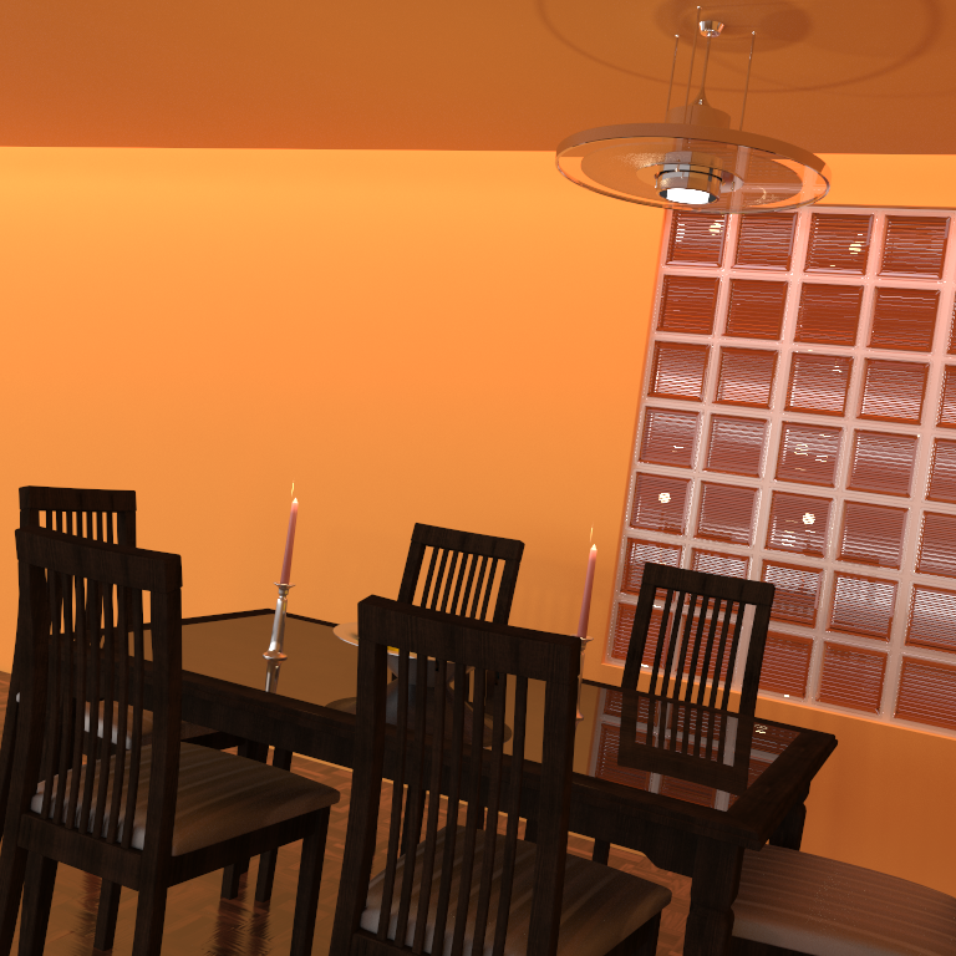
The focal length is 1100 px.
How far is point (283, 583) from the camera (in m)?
1.961
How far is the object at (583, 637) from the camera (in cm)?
183.3
